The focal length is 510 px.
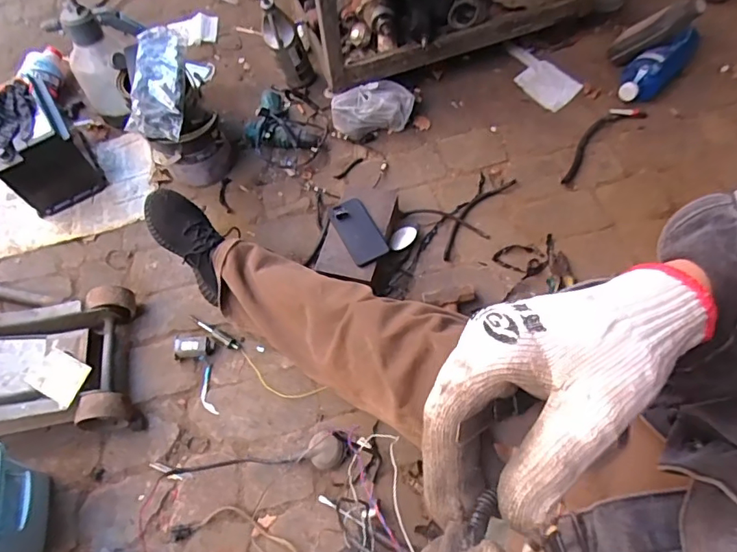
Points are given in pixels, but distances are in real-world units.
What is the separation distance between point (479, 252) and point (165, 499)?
739 millimetres

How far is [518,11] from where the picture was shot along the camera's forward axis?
1.176 m

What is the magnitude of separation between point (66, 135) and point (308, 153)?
491 mm

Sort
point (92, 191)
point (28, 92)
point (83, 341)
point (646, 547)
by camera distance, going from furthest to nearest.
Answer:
point (92, 191) → point (28, 92) → point (83, 341) → point (646, 547)

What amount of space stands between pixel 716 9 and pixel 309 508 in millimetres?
1603

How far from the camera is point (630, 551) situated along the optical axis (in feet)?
1.151

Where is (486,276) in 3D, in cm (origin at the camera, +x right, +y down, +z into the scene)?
(23.8, 0.1, 102.2)

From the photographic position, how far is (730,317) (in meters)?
0.248

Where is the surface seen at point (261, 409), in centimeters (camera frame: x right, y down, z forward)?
(-19.5, 24.2, 91.7)

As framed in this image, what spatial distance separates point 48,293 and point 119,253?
0.154m

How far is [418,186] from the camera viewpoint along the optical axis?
111.0cm

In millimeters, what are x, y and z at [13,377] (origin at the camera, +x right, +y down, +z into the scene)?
(-615, 176, 876)

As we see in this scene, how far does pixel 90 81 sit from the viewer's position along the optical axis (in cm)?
111.0

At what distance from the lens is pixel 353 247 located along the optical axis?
99.1 centimetres

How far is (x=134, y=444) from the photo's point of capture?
896 millimetres

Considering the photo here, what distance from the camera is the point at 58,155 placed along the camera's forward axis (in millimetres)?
1024

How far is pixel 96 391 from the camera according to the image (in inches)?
33.72

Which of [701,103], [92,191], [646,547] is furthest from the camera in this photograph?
[701,103]

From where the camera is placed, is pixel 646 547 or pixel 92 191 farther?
pixel 92 191

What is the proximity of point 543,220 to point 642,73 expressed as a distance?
46.4 centimetres

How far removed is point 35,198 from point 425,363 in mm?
915

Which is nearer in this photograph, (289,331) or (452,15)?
(289,331)

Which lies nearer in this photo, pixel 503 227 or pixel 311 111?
pixel 503 227
